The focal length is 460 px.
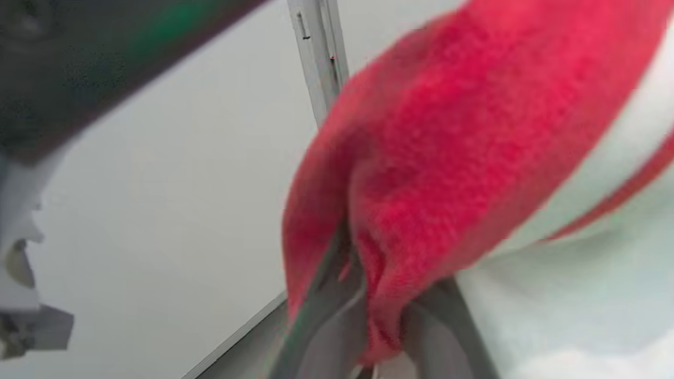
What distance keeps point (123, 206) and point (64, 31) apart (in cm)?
49.1

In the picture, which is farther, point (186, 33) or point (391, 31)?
point (391, 31)

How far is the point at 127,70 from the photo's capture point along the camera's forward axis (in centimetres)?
7.3

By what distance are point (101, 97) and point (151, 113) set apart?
18.77 inches

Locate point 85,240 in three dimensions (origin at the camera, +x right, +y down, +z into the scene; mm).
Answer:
(-263, 54, 498)

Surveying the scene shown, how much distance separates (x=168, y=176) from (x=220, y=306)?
0.676ft

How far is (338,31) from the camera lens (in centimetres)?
71.8

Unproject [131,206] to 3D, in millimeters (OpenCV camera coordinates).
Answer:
(-226, 19, 524)

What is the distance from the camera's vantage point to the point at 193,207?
1.908 feet

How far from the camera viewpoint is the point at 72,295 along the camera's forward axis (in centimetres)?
50.0

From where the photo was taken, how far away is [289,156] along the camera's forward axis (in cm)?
67.4

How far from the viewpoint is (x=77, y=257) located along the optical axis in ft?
1.622

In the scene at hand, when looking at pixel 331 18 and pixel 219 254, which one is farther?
pixel 331 18

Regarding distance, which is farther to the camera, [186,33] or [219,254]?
[219,254]

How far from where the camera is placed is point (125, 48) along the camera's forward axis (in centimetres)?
7.2

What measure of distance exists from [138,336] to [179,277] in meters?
0.082

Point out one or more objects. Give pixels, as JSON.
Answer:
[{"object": "fabric", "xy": [517, 93]}]

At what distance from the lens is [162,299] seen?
0.581 m
